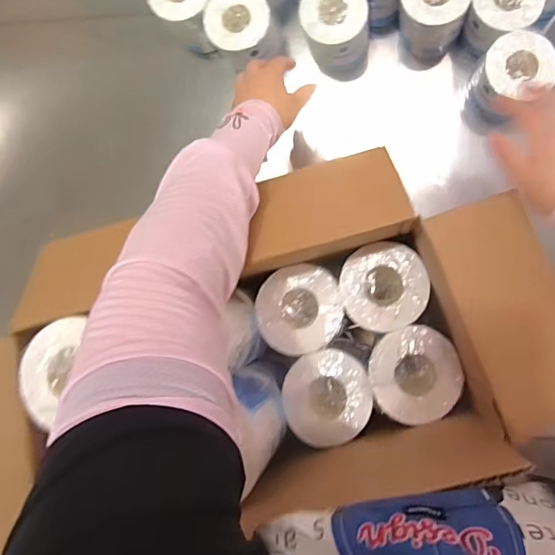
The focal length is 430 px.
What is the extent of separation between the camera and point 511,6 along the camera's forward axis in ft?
1.68

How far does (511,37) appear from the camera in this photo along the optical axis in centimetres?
50.5

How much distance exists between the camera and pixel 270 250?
406 millimetres

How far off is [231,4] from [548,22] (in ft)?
1.77

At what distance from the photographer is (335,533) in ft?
0.80

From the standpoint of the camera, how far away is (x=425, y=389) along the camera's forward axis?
46.6 centimetres

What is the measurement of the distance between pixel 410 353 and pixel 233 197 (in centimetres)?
25.1

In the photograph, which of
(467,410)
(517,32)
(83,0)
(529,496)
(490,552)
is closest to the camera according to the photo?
(490,552)

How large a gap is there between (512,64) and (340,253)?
0.36 meters

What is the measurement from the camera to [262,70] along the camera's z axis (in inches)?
19.29

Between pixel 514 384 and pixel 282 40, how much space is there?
2.009ft

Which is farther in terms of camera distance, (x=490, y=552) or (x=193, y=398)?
(x=193, y=398)

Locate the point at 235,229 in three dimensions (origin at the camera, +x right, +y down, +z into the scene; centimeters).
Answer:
(-3.3, -4.4, 37.8)

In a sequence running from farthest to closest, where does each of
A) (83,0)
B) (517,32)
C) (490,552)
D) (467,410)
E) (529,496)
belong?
(83,0) → (517,32) → (467,410) → (529,496) → (490,552)

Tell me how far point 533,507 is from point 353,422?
247 millimetres

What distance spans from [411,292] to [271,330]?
16.3 cm

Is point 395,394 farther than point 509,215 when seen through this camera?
Yes

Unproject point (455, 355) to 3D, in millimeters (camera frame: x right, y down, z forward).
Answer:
(193, 80, 457)

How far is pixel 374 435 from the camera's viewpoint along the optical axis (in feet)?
1.58

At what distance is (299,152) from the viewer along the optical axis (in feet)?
2.29

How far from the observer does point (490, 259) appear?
0.35 m

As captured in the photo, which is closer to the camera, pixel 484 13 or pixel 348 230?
pixel 348 230

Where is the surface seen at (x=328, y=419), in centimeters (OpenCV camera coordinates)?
(6.0, 14.8, 49.5)
